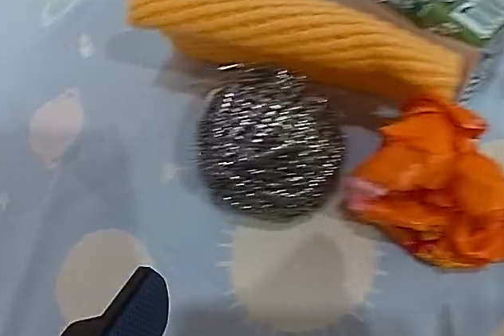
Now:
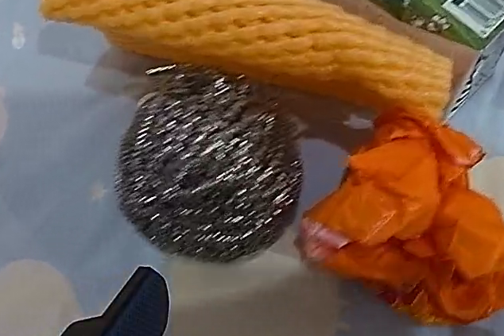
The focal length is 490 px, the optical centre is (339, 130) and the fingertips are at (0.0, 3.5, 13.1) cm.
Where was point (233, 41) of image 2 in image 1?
[292, 42]
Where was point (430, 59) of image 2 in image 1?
[443, 54]
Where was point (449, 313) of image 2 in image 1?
[467, 255]
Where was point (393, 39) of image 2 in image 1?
[415, 39]
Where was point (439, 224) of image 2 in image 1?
[456, 177]
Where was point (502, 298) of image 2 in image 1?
out of view
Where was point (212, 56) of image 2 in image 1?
[276, 54]
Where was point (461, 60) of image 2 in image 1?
[468, 56]
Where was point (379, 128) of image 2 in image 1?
[405, 111]
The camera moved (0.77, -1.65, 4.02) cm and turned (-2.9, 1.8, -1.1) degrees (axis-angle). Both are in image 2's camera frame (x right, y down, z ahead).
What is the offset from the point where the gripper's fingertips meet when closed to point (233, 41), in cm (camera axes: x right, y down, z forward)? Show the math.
Match in image 1: (292, 42)
Lens distortion: small
Without the rotation = (292, 42) rotated by (2.9, -1.8, 1.1) degrees = (278, 15)
Disparity in x = 278 - 233 = 45 px
Pixels from centre = 278 - 339 = -61 px
Depth = (focal length × move right - pixels from centre × move ahead) / disparity = (490 × 0.77 - (-61) × 4.02) / 45 = (377.3 - (-245.22)) / 45 = 622.52 / 45 = 13.8 cm
Right of the camera = (x - centre x) × depth / focal length = (233 - 339) × 13.8 / 490 = -3.0 cm
Down from the camera = (y - centre y) × depth / focal length = (41 - 130) × 13.8 / 490 = -2.5 cm
Offset = (right, down, depth) - fingertips = (-3.0, -2.5, 13.8) - (0.0, 3.5, 13.1) = (-3.0, -6.0, 0.7) cm
Between the fingers? no
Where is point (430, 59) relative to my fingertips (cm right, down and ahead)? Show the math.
Match in image 1: (443, 54)
Lens distortion: small
Without the rotation = (443, 54) rotated by (2.9, -1.8, 1.1) degrees = (430, 31)
Disparity in y = 31 - 59 = -28 px
Pixels from centre = 31 - 130 = -99 px
Depth = (focal length × move down - pixels from centre × move ahead) / disparity = (490 × (-1.65) - (-99) × 4.02) / (-28) = (-808.5 - (-397.98)) / (-28) = -410.52 / (-28) = 14.7 cm
Right of the camera = (x - centre x) × depth / focal length = (430 - 339) × 14.7 / 490 = 2.7 cm
Down from the camera = (y - centre y) × depth / focal length = (59 - 130) × 14.7 / 490 = -2.1 cm
Offset = (right, down, depth) - fingertips = (2.7, -2.1, 14.7) - (0.0, 3.5, 13.1) = (2.7, -5.6, 1.6) cm
Between the fingers? no
